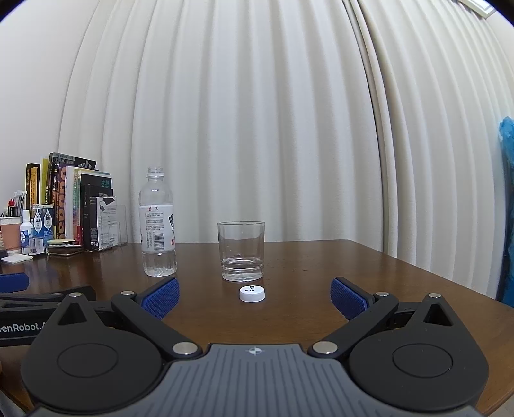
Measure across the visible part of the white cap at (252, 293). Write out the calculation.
True size ≈ 2.9 cm
Edge pixels: (239, 293), (264, 293)
Apparent size = 264 − 239 = 25 px
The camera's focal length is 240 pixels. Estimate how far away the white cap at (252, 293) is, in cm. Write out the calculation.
Depth = focal length × true size ÷ apparent size = 240 × 2.9 ÷ 25 = 27.8 cm
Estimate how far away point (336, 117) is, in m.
0.721
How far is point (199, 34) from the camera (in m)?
0.696
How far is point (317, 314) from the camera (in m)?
0.224
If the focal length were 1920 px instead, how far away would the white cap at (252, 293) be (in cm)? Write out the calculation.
Depth = focal length × true size ÷ apparent size = 1920 × 2.9 ÷ 25 = 222.7 cm
